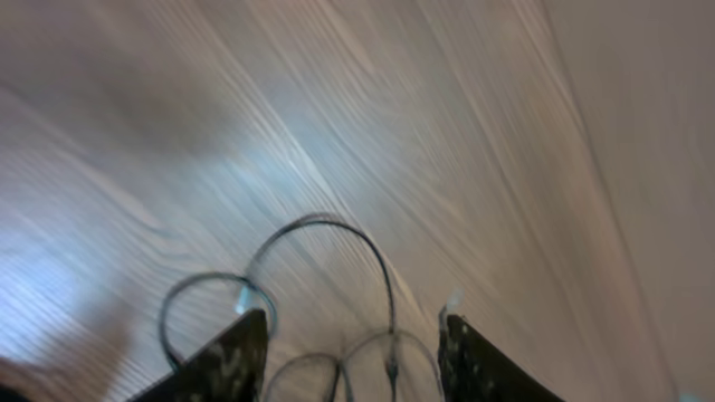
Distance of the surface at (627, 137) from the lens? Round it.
21 in
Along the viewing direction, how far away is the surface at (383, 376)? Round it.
21 in
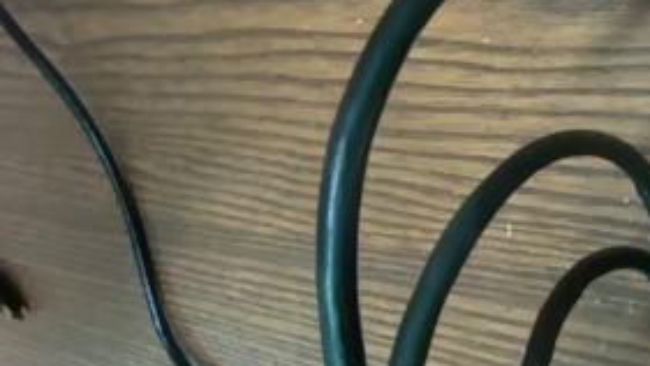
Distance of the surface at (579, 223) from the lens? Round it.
6 in
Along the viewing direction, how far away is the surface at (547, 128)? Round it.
6 in
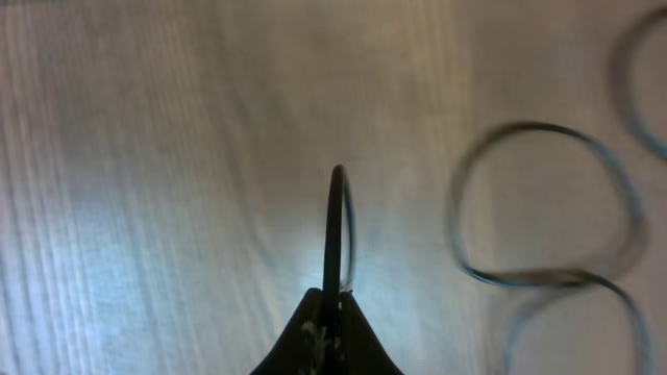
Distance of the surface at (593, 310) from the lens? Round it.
11 in
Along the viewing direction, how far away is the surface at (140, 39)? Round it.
9 in
